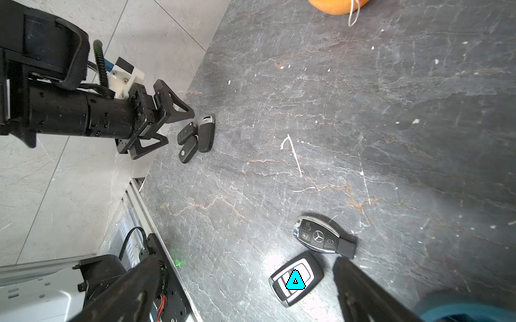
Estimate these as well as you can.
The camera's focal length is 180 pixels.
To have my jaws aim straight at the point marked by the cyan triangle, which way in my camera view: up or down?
down
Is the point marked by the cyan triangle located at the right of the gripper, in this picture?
yes
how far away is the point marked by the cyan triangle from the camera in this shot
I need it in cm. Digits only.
23.0
